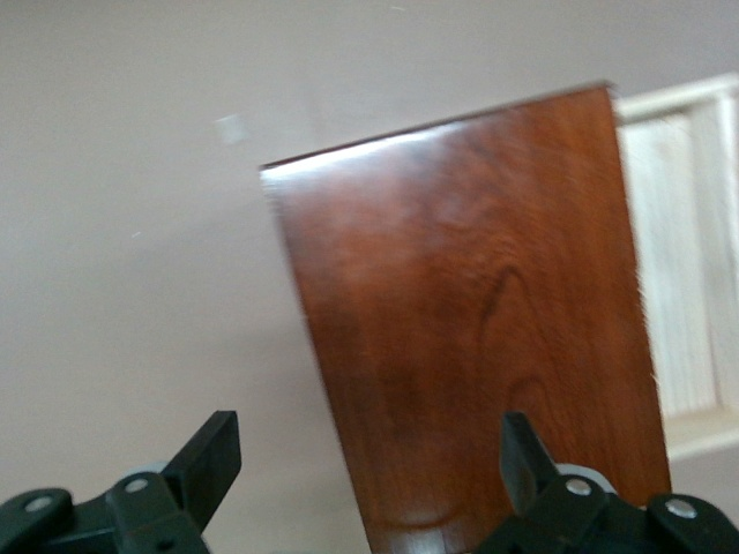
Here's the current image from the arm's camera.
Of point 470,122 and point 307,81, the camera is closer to point 470,122.
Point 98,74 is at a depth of 49 centimetres.
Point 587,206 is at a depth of 33 centimetres.
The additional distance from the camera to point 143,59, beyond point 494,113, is 17 centimetres.
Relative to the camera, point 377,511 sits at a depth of 36 centimetres.
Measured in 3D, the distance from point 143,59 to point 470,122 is 39 centimetres.
